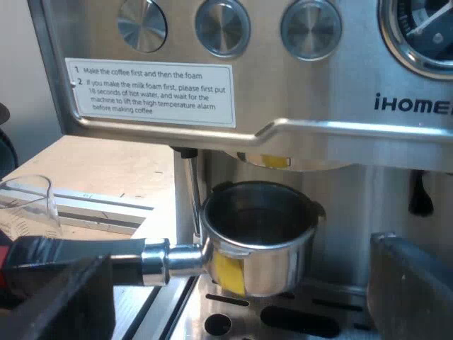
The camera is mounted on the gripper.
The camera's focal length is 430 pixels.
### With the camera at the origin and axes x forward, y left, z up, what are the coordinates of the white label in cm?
(17.1, 3.2, 3.4)

